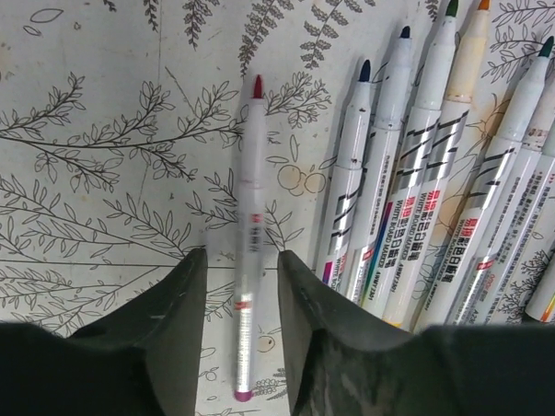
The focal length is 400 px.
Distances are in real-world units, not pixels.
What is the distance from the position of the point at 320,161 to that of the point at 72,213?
0.09 m

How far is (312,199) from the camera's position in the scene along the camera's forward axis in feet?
0.50

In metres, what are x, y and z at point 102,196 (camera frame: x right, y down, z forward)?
(-0.060, -0.004, 0.132)

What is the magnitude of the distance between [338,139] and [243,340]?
0.295 ft

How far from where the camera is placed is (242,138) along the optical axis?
137 millimetres

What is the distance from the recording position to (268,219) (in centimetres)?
15.1

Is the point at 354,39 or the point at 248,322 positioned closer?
the point at 354,39

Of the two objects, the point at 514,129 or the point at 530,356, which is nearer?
the point at 530,356

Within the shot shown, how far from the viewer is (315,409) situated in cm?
7.7

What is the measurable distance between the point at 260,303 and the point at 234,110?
0.08m

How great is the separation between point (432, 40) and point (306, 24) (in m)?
0.04

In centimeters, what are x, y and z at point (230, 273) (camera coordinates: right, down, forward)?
(-1.9, 2.6, 15.6)

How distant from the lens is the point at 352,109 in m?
0.14

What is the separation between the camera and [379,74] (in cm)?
14.0

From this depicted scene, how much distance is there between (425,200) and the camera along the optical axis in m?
0.15

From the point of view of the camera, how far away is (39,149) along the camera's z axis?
12.1 centimetres

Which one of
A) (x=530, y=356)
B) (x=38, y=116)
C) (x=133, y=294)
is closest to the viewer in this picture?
(x=530, y=356)

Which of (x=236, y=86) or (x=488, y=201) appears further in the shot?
(x=488, y=201)

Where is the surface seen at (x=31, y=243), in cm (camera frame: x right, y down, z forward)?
(-8.6, 1.2, 13.2)

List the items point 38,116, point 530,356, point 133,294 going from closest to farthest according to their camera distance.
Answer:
1. point 530,356
2. point 38,116
3. point 133,294

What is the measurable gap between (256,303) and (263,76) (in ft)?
0.29

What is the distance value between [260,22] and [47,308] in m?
0.13

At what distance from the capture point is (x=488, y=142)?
163 mm
